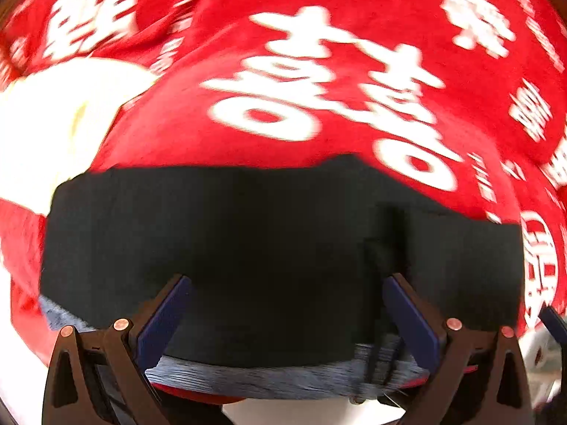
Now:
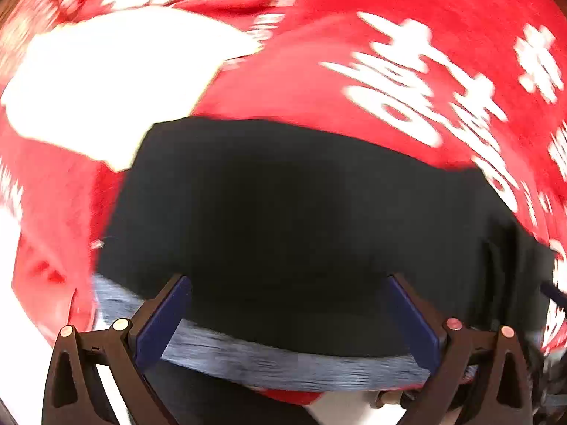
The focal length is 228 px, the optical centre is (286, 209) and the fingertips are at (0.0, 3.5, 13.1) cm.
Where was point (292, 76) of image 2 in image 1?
[170, 107]
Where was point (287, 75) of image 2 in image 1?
[165, 108]
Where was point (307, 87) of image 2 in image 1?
[177, 116]
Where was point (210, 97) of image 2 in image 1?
[105, 145]
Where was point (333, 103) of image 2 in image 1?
[192, 127]
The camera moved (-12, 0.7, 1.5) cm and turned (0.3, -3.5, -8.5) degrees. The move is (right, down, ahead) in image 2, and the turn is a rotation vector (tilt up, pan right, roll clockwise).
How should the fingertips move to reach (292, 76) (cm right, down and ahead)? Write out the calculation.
In image 1: (170, 107)
Lens distortion: too large to triangulate
Estimated depth ≈ 22.9 cm
Right of the camera ≈ 0.7 cm
Down from the camera ≈ -15.3 cm
Offset = (right, down, depth) - fingertips = (0.7, -15.3, 22.9) - (0.0, 3.5, 13.1) = (0.7, -18.8, 9.8) cm
Between the fingers? no
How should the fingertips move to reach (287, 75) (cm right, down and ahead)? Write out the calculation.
In image 1: (165, 108)
Lens distortion: too large to triangulate
Estimated depth ≈ 23.0 cm
Right of the camera ≈ 0.0 cm
Down from the camera ≈ -15.4 cm
Offset = (right, down, depth) - fingertips = (0.0, -15.4, 23.0) - (0.0, 3.5, 13.1) = (0.0, -18.9, 9.9) cm
Between the fingers? no
